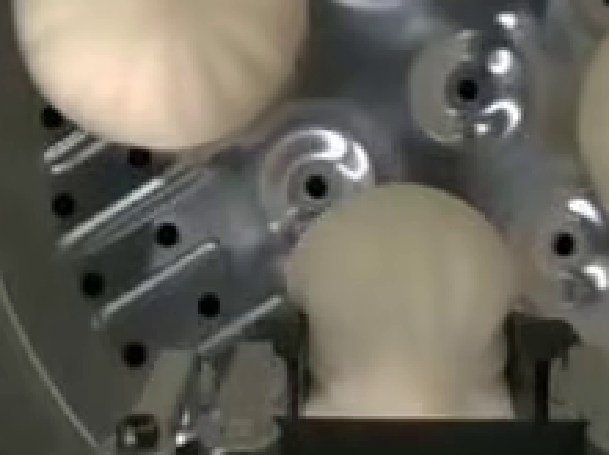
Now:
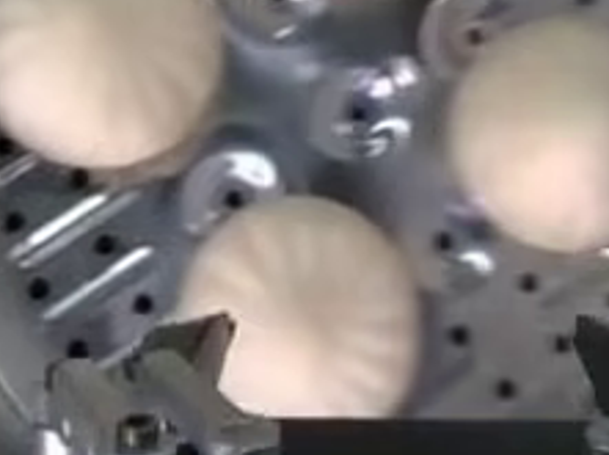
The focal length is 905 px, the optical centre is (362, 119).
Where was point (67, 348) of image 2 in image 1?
[123, 354]
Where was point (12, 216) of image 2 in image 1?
[61, 198]
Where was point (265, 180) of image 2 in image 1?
[355, 167]
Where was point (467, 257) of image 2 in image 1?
[590, 267]
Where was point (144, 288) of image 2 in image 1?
[211, 287]
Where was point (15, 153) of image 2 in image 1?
[64, 126]
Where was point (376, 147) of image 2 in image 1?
[488, 129]
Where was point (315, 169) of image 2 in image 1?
[415, 150]
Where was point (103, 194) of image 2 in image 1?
[164, 175]
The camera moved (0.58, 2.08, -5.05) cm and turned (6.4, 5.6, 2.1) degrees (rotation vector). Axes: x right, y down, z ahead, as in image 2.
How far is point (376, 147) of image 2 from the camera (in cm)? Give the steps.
Same point in image 1: (488, 129)
Lens distortion: small
Corrected for the turn = (488, 129) rotated by (-6.4, -5.6, -2.1) degrees = (401, 227)
Disparity in y = 227 − 147 = 80 px
Pixels from centre = 227 − 119 = 108 px
Depth = (focal length × move down − pixels from centre × move ahead) / disparity = (905 × 2.08 − 108 × (-5.05)) / 80 = (1882.4 − (-545.4)) / 80 = 2427.8 / 80 = 30.3 cm
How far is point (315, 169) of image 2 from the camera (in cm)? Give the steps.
Same point in image 1: (415, 150)
Lens distortion: small
Corrected for the turn = (415, 150) rotated by (-6.4, -5.6, -2.1) degrees = (329, 252)
Disparity in y = 252 − 169 = 83 px
Pixels from centre = 252 − 119 = 133 px
Depth = (focal length × move down − pixels from centre × move ahead) / disparity = (905 × 2.08 − 133 × (-5.05)) / 83 = (1882.4 − (-671.65)) / 83 = 2554.05 / 83 = 30.8 cm
